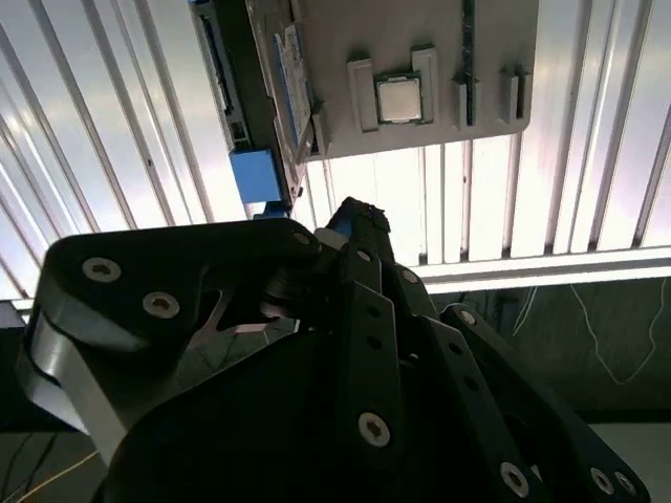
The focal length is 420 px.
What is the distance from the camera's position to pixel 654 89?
318mm

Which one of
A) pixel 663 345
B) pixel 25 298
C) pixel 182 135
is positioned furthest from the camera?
pixel 663 345

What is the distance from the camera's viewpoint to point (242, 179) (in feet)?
0.668

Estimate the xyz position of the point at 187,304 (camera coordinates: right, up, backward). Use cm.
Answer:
(-2.7, -1.0, -7.5)

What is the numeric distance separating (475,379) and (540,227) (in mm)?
346

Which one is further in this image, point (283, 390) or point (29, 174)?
point (29, 174)

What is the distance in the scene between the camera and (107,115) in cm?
35.2

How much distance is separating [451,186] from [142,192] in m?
0.285

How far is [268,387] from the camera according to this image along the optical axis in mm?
71

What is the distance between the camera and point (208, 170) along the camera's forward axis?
0.374 meters

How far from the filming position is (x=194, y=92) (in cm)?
33.8

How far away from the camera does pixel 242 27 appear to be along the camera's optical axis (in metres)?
0.172

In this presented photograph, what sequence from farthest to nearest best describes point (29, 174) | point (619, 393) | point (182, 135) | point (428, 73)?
point (619, 393) → point (29, 174) → point (182, 135) → point (428, 73)

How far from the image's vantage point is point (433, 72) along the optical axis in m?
0.305

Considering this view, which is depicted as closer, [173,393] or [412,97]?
[173,393]

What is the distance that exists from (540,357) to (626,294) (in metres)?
0.381

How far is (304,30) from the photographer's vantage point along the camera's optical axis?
30.2 cm

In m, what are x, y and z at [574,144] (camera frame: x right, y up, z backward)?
(0.201, 0.088, -0.344)

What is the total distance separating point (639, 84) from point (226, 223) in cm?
36.0

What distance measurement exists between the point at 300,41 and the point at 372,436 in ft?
0.969

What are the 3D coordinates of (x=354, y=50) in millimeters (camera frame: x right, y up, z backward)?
(16, 148, -307)

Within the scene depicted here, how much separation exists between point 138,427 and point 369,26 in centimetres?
31.0

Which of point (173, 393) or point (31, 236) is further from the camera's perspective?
point (31, 236)
